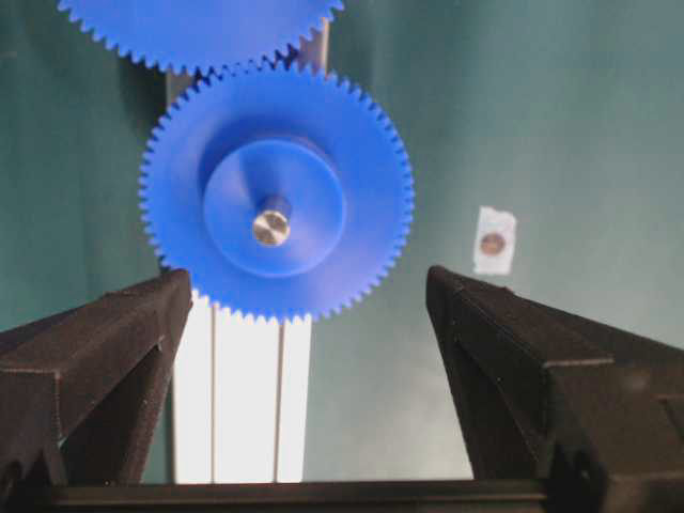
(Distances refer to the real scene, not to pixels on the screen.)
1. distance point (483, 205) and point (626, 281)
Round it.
Straight line: 8 centimeters.
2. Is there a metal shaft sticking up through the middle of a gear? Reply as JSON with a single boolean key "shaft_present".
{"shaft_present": true}
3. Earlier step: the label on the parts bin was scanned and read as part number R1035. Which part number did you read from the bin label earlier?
The part number read from the bin label was R1035.
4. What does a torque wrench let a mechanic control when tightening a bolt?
The tightening torque applied
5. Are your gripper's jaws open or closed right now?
Open
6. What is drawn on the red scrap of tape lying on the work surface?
The scrap of tape is white, not red, and it has a brownish round spot on it.
